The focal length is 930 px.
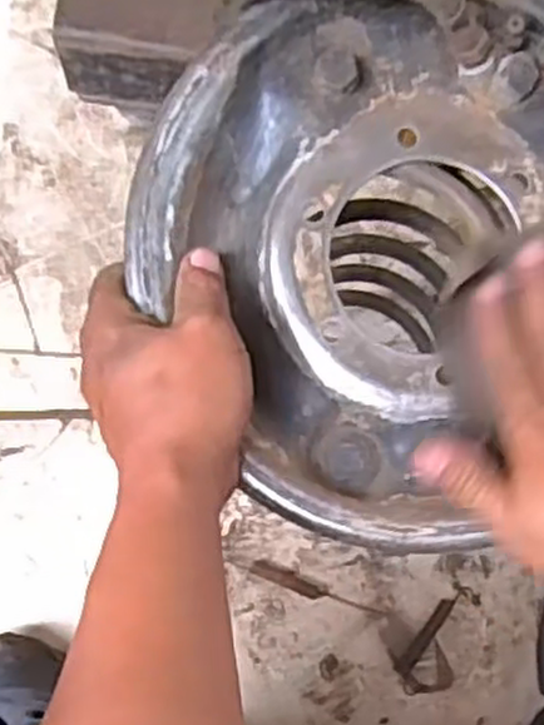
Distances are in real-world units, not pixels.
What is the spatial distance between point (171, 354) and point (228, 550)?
0.34m

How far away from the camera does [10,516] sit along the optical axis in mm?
720

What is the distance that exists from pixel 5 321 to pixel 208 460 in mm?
423

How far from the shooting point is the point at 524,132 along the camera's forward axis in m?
0.46

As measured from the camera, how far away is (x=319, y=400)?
17.77 inches

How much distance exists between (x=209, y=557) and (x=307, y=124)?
216 millimetres

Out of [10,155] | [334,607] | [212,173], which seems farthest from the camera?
[10,155]

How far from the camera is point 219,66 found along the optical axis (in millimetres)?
458

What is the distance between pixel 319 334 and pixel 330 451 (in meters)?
0.06

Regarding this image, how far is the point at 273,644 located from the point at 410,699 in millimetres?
112

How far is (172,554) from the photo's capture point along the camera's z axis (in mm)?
346

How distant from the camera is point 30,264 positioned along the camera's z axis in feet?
2.54

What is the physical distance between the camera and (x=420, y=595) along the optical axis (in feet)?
2.27

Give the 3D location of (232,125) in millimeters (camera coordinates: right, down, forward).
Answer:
(-17, -108, 467)

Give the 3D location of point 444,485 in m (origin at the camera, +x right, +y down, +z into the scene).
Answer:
(0.076, 0.054, 0.400)

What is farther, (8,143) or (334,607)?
(8,143)

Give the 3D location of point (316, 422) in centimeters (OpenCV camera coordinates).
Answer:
(2.2, 3.0, 44.9)

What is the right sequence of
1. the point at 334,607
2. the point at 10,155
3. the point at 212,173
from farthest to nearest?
1. the point at 10,155
2. the point at 334,607
3. the point at 212,173

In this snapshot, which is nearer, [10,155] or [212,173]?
[212,173]

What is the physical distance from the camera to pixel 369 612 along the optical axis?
688 mm

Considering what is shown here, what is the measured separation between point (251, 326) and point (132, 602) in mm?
171

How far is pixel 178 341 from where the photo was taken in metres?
0.40
